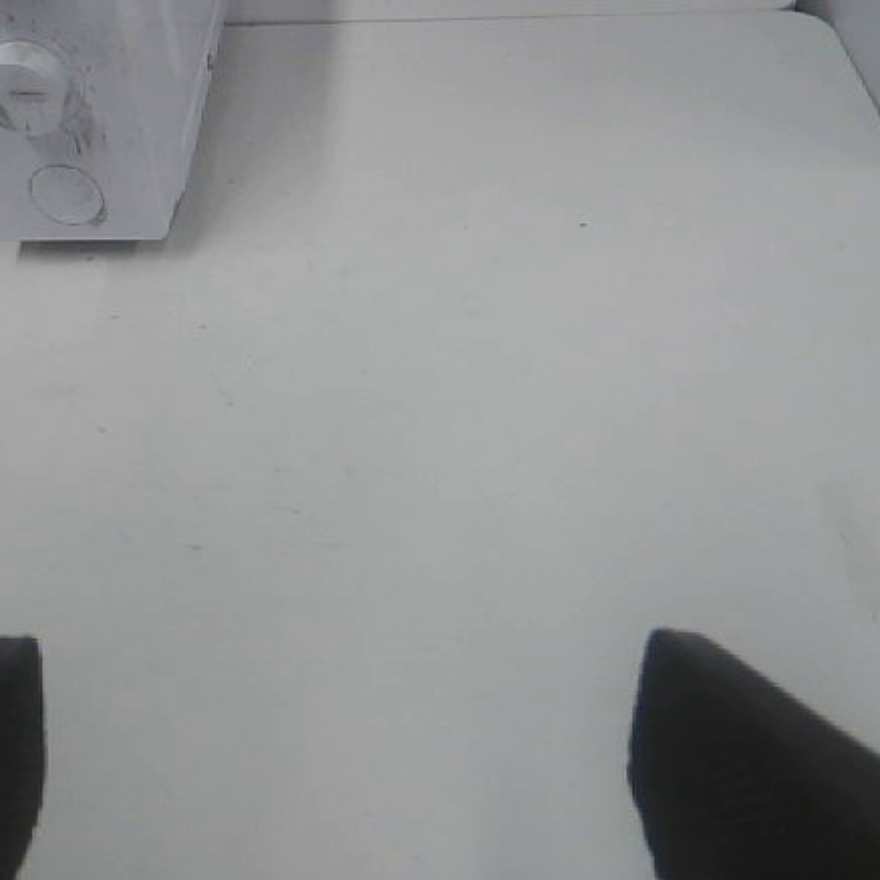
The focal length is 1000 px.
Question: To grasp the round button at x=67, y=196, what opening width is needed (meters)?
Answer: Approximately 0.035 m.

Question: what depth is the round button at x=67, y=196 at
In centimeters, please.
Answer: Around 50.1 cm.

